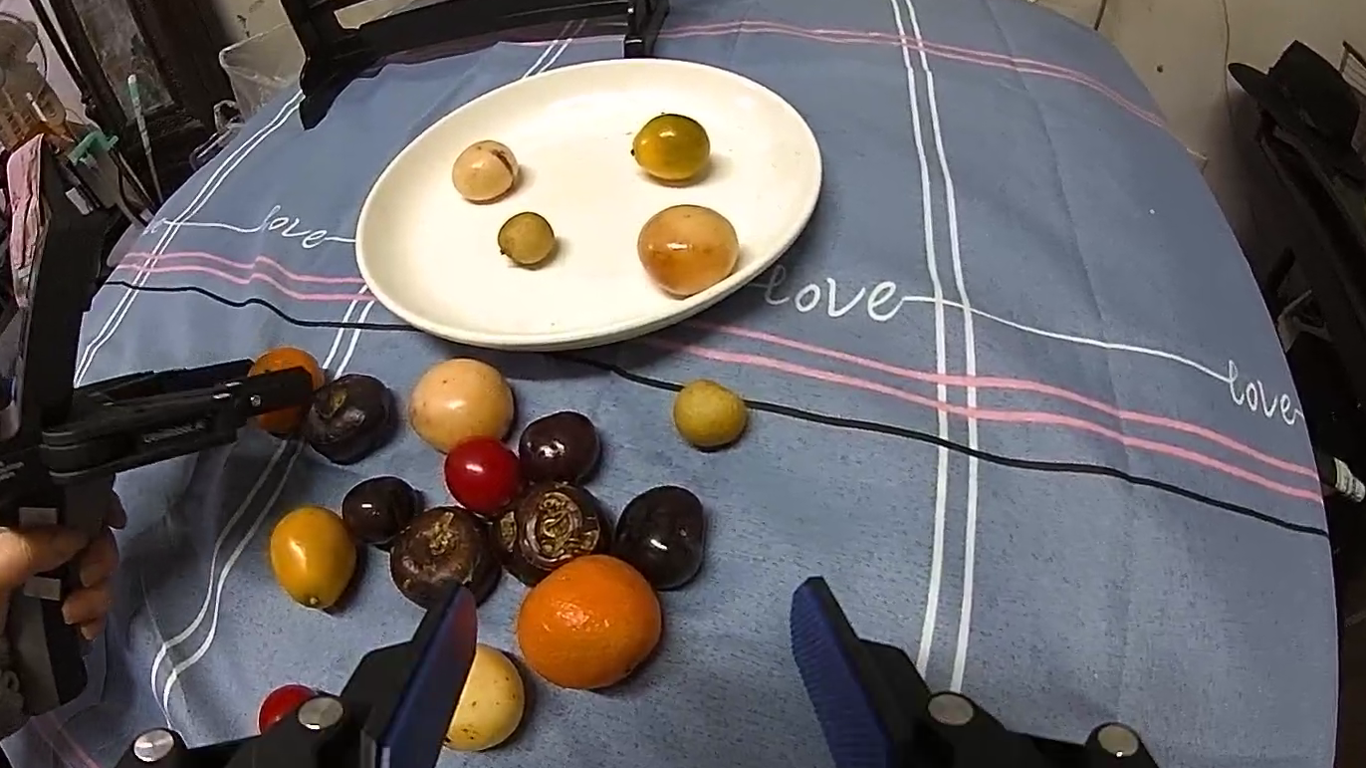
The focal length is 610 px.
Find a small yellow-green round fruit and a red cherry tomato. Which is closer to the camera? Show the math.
Small yellow-green round fruit: pixel (487, 716), depth: about 17.8 cm
Red cherry tomato: pixel (482, 469), depth: about 22.9 cm
Depths: 17.8 < 22.9
Answer: small yellow-green round fruit
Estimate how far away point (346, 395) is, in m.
0.268
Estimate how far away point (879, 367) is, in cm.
24.6
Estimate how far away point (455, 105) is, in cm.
43.4
